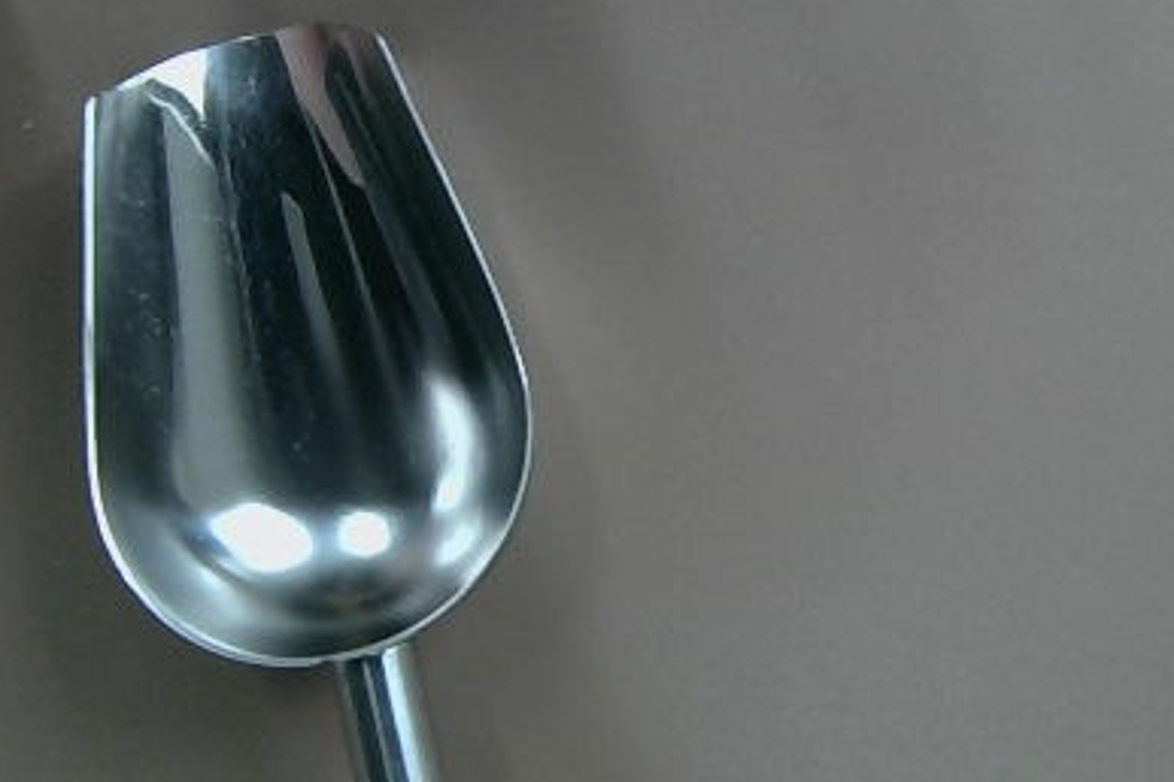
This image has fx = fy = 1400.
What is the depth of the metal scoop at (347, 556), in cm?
30.1
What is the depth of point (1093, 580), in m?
0.355
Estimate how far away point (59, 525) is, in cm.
34.9
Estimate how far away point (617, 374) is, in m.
0.349
